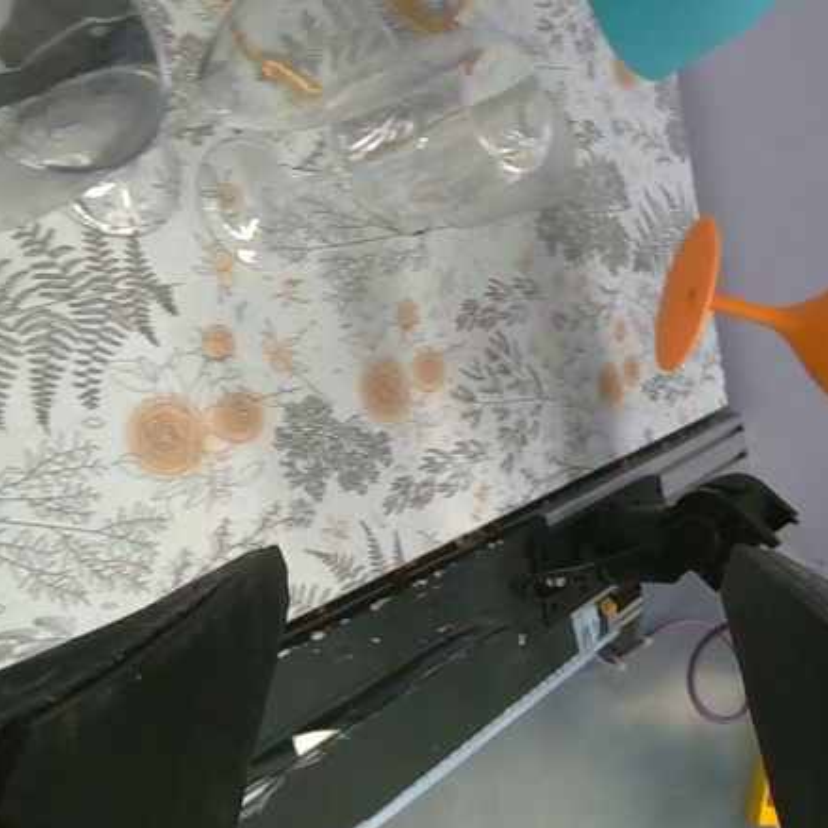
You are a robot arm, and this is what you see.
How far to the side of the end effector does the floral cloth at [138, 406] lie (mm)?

left: 182 mm

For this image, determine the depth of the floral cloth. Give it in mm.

approx. 386 mm

